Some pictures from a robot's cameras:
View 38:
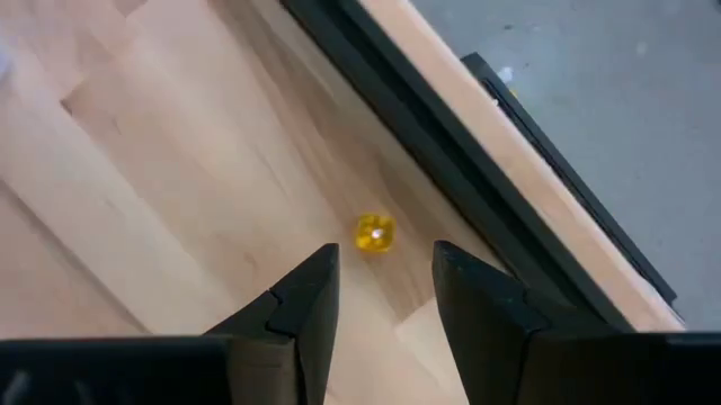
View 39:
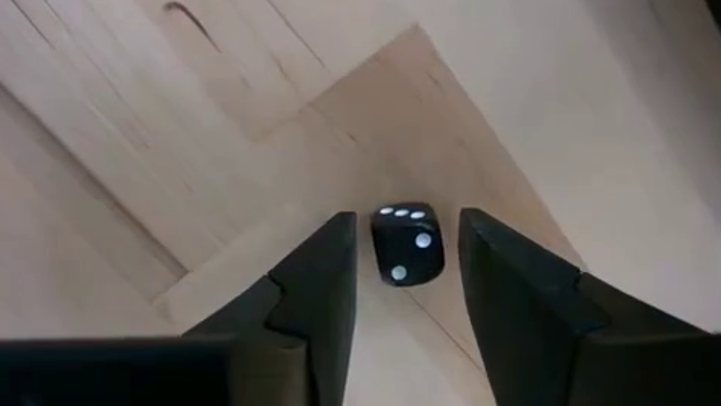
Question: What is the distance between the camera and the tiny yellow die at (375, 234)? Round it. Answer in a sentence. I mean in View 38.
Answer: The picture puts the tiny yellow die at (375, 234) at a depth of 15 centimeters.

